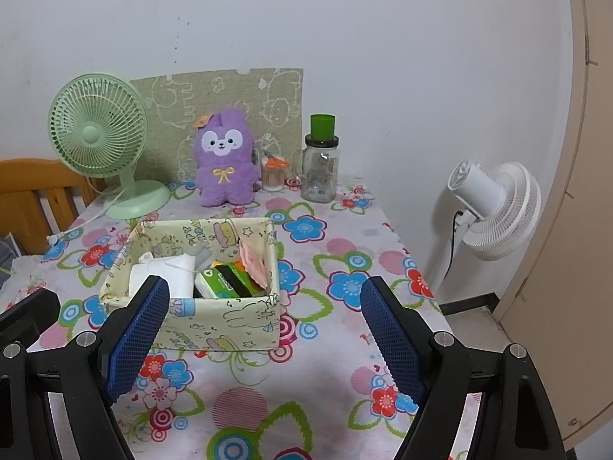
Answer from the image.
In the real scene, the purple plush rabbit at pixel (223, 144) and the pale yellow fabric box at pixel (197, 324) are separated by 42.3 cm, point to point.
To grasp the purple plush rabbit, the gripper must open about 11.9 cm.
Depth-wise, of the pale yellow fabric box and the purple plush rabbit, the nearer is the pale yellow fabric box.
